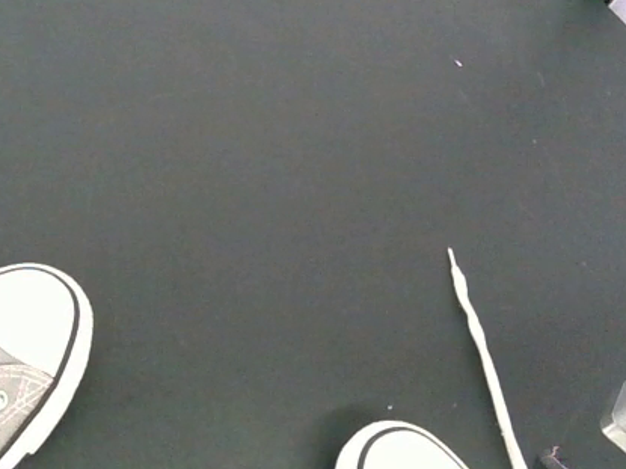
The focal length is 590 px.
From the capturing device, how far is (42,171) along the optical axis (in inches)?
15.36

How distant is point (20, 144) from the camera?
0.397m

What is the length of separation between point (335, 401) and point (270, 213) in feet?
0.476

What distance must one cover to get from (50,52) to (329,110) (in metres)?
0.231

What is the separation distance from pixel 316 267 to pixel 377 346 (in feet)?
0.226

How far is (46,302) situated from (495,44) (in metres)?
0.556

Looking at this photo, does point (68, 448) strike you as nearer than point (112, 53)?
Yes

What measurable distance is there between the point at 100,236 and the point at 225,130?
141 mm

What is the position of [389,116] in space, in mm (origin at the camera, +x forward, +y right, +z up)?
(542, 66, 103)

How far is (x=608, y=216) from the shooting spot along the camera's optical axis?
1.827ft

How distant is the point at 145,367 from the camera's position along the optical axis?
333 millimetres

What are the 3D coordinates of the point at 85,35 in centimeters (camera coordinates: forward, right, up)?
(48.0, -18.6, 16.3)

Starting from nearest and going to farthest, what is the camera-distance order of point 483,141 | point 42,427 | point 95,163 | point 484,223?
point 42,427 → point 95,163 → point 484,223 → point 483,141

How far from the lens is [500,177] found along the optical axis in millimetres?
540

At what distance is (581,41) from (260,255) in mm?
531

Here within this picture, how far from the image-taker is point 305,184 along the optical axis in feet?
1.512

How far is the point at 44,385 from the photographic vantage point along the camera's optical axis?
0.272 m

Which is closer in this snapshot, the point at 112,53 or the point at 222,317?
the point at 222,317

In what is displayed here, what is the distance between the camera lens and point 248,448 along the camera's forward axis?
32.6 cm

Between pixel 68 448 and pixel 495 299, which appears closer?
pixel 68 448

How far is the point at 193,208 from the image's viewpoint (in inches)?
16.25

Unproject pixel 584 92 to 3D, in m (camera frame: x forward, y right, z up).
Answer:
(0.671, 0.286, 0.149)

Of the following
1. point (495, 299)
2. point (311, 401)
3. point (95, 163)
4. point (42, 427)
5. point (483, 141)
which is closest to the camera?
point (42, 427)
